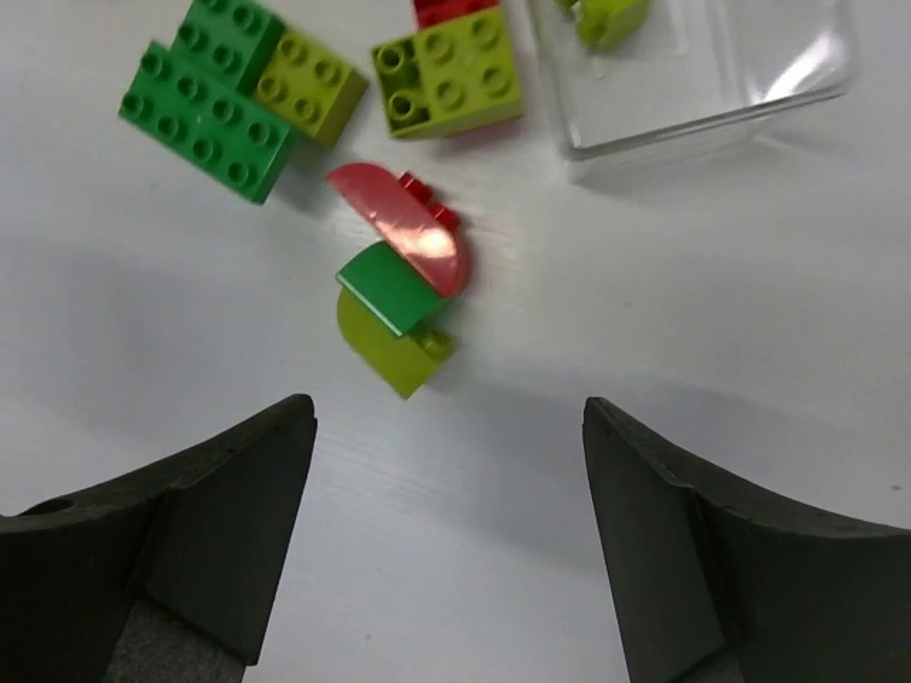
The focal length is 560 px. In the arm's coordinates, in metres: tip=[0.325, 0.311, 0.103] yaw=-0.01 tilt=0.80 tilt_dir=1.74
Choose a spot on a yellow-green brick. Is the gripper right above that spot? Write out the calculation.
Yellow-green brick: pixel (406, 362)
Spot straight below the gripper: (493, 365)
Offset right in the image ≈ -0.028 m
Offset up in the image ≈ 0.005 m
Image right, in the arm's axes = (cos(yaw), sin(yaw)) = (cos(-0.01), sin(-0.01)) = (1.000, -0.010)
Image up, in the arm's axes = (-sin(yaw), cos(yaw)) = (0.010, 1.000)
Move = offset right * image right + offset up * image up = -0.028 * (1.000, -0.010) + 0.005 * (0.010, 1.000) = (-0.028, 0.005) m
New position = tip + move = (0.325, 0.311) + (-0.028, 0.005) = (0.297, 0.316) m
Length of the move = sqrt((-0.028)^2 + 0.005^2) = 0.028 m
Lined up (within 0.02 m)? 0.028 >= 0.02, so no
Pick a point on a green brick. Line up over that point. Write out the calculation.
Green brick: pixel (235, 141)
Spot straight below the gripper: (493, 365)
Offset right in the image ≈ -0.089 m
Offset up in the image ≈ 0.085 m
Image right, in the arm's axes = (cos(yaw), sin(yaw)) = (cos(-0.01), sin(-0.01)) = (1.000, -0.010)
Image up, in the arm's axes = (-sin(yaw), cos(yaw)) = (0.010, 1.000)
Move = offset right * image right + offset up * image up = -0.089 * (1.000, -0.010) + 0.085 * (0.010, 1.000) = (-0.088, 0.086) m
New position = tip + move = (0.325, 0.311) + (-0.088, 0.086) = (0.237, 0.397) m
Length of the move = sqrt((-0.088)^2 + 0.086^2) = 0.123 m
Lined up already (within 0.02 m)? 0.123 >= 0.02, so no
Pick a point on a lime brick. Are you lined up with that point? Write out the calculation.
Lime brick: pixel (308, 84)
Spot straight below the gripper: (493, 365)
Offset right in the image ≈ -0.069 m
Offset up in the image ≈ 0.110 m
Image right, in the arm's axes = (cos(yaw), sin(yaw)) = (cos(-0.01), sin(-0.01)) = (1.000, -0.010)
Image up, in the arm's axes = (-sin(yaw), cos(yaw)) = (0.010, 1.000)
Move = offset right * image right + offset up * image up = -0.069 * (1.000, -0.010) + 0.110 * (0.010, 1.000) = (-0.068, 0.111) m
New position = tip + move = (0.325, 0.311) + (-0.068, 0.111) = (0.257, 0.422) m
Length of the move = sqrt((-0.068)^2 + 0.111^2) = 0.130 m
Lined up (within 0.02 m)? 0.130 >= 0.02, so no
